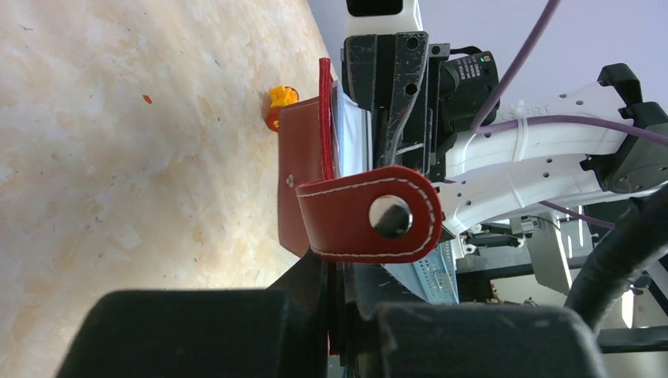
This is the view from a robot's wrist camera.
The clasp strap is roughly 2.2 cm across.
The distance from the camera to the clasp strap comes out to 8.0 cm.
